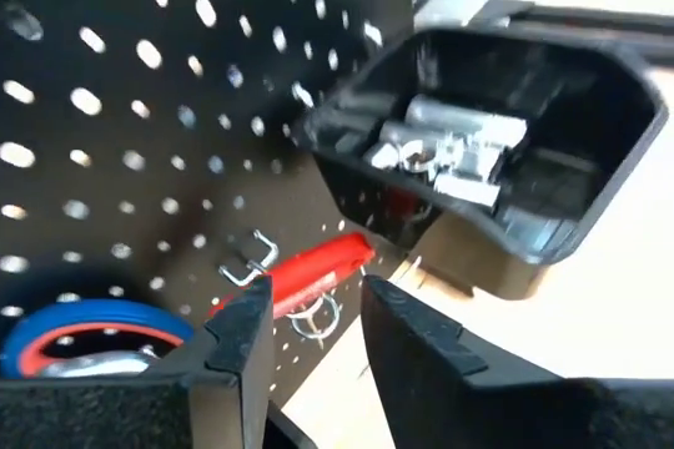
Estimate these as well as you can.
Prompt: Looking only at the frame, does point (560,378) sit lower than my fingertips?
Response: Yes.

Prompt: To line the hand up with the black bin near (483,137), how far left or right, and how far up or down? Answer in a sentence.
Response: The horizontal and vertical correction to target the black bin near (483,137) is 8 cm right and 3 cm up.

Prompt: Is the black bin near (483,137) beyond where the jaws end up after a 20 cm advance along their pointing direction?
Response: no

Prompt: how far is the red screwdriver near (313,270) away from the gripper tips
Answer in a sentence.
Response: The distance from the fingertips to the red screwdriver near (313,270) is 5 cm.

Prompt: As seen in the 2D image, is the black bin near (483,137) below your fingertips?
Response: No.

